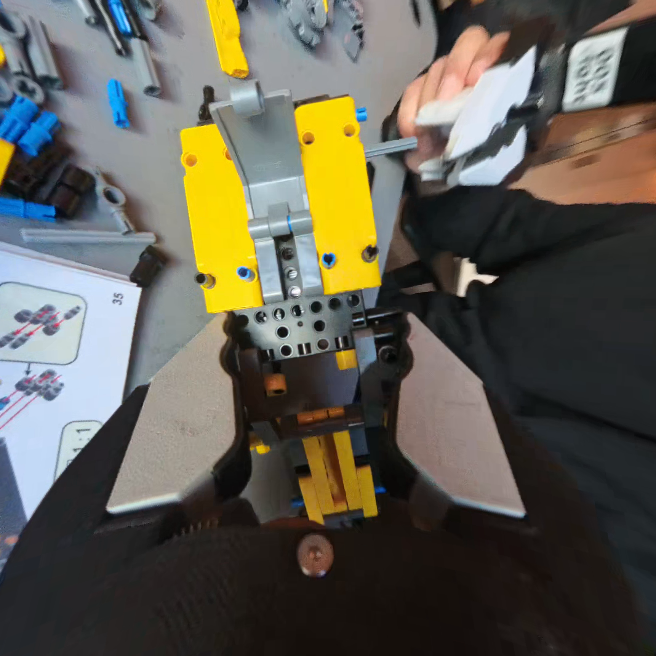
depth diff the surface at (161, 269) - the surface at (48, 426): 3.5 cm
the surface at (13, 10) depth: 9.6 cm
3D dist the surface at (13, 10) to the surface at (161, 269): 8.5 cm
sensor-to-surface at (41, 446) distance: 9.0 cm
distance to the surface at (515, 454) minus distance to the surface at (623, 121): -441.2 cm
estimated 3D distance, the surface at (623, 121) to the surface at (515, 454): 659.4 cm
